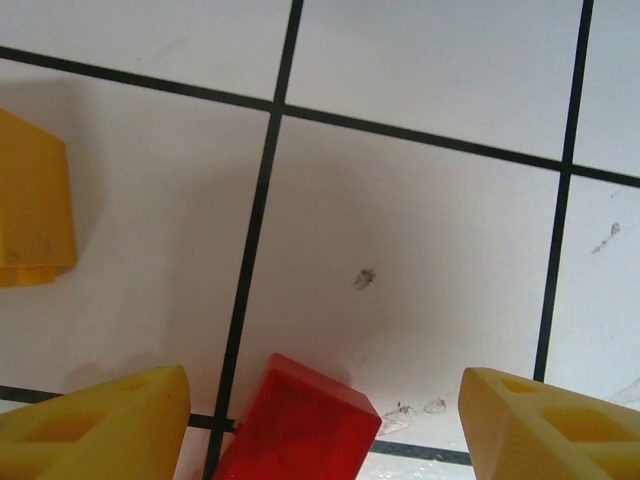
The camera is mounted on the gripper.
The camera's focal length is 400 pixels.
Q: Is the point at (224,321) farther from the camera than the point at (71,424), or is it the other way around? Tell me briefly.
A: The point at (224,321) is further.
Q: What's the distance to the red lego at (294,426) from the camera position? Tell me briefly.
A: About 103 millimeters.
Q: So which is further, the point at (424,39) or the yellow lego at (31,215)? Tell me briefly.
A: The point at (424,39) is farther.
Q: What distance separates the point at (384,357) from the camera? Tell me briefly.
A: I'd say 125 millimeters.
Q: Is the point at (123,239) less than 80 millimeters away from where the picture was taken?
A: no
